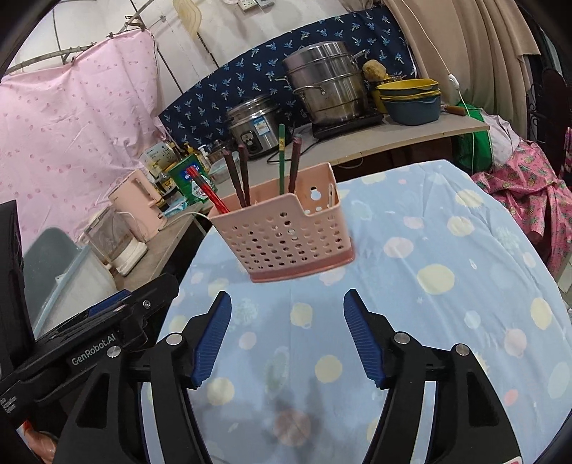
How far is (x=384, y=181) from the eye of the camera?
1.485ft

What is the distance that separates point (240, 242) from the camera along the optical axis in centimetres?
32.3

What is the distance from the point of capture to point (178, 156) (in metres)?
1.051

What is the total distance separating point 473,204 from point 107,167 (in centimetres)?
123.3

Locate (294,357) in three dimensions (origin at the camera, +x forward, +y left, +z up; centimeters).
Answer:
(25.0, -0.9, -14.8)

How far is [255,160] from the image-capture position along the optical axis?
3.051 ft

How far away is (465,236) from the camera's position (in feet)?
0.849

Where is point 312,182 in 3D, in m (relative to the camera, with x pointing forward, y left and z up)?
(0.314, -0.037, 0.083)

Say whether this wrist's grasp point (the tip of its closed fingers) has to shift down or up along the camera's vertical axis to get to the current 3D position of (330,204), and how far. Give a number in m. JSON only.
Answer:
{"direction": "up", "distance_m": 0.089}

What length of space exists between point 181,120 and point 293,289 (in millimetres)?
1251

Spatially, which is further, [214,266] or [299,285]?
[214,266]

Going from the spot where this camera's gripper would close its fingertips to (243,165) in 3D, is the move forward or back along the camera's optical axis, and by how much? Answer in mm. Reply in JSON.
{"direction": "forward", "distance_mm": 110}

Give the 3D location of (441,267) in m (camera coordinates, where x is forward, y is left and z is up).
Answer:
(0.247, -0.209, -0.038)

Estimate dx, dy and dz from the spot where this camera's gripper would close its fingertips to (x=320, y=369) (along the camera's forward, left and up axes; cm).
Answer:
(9.6, -3.7, -11.5)

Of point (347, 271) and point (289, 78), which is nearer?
point (347, 271)

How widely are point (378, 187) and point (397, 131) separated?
0.325 meters

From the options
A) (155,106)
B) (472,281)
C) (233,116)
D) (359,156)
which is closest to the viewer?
(472,281)

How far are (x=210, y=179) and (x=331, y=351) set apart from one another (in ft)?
2.496

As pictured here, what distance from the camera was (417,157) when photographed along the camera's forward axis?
0.648m

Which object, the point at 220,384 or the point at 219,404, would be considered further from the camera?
the point at 220,384

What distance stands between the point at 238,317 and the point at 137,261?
0.492 metres

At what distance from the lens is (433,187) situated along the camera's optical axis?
1.217ft

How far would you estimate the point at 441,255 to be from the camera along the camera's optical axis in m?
0.261

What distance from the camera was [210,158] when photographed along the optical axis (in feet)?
3.519

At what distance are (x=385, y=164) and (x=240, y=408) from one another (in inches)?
30.92

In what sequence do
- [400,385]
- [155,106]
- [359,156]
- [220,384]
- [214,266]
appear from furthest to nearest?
[155,106]
[359,156]
[214,266]
[220,384]
[400,385]

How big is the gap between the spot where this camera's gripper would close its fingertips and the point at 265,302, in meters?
0.219
